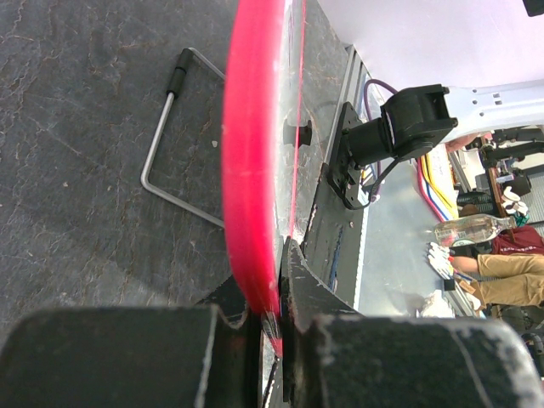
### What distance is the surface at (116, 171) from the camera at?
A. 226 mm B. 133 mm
A

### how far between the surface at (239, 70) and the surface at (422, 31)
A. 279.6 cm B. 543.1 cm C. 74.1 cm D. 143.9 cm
C

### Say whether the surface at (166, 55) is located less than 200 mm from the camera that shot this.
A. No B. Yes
A

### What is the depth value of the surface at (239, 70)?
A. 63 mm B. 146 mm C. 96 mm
A

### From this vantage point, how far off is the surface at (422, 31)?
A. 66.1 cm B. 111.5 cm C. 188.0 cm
A

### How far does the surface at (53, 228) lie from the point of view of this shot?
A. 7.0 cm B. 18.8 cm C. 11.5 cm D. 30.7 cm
B

